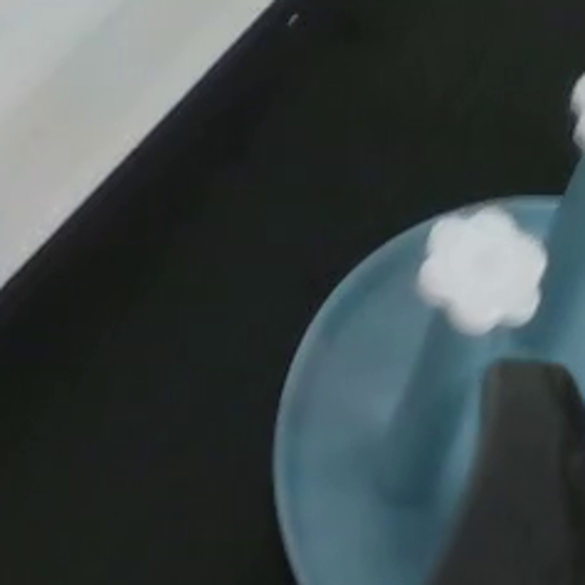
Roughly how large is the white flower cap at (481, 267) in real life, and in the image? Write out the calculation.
Actual size: about 3.0 cm
Edge pixels: (481, 211), (481, 334)
Apparent size = 334 - 211 = 123 px
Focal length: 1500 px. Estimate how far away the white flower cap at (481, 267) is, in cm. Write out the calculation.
Depth = focal length * actual size / apparent size = 1500 * 3.0 / 123 = 36.6 cm
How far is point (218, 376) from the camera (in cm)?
51.4
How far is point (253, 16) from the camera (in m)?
0.57
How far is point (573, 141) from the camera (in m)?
0.56
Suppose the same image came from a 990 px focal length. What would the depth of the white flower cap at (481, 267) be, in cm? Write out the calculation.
Depth = focal length * actual size / apparent size = 990 * 3.0 / 123 = 24.1 cm
